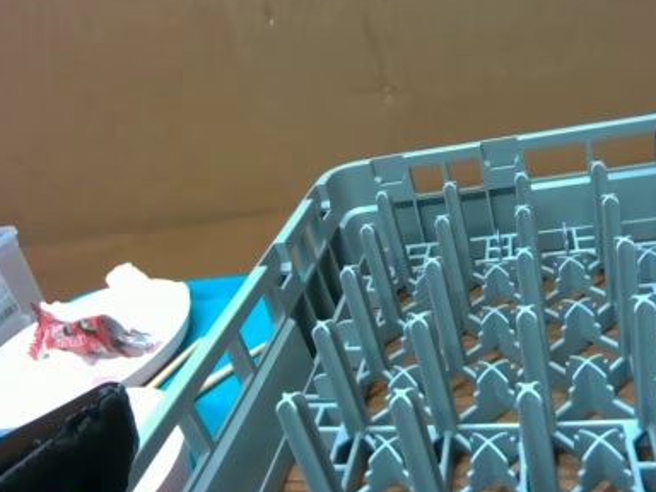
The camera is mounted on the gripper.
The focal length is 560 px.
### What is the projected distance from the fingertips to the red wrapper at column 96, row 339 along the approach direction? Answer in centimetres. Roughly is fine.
27 cm along the approach axis.

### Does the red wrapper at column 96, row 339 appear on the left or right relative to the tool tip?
The answer is left.

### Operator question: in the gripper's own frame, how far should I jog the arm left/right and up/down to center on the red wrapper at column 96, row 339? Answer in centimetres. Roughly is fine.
The gripper should go 23 cm to the left and 20 cm down.

